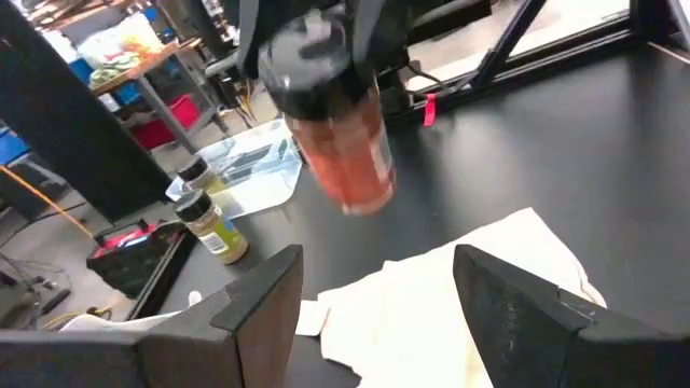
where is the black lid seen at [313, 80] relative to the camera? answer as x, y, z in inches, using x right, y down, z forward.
[-0.5, -1.7, 4.9]

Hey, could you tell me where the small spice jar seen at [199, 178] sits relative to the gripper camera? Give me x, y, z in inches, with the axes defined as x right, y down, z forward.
[-8.7, -1.1, 20.6]

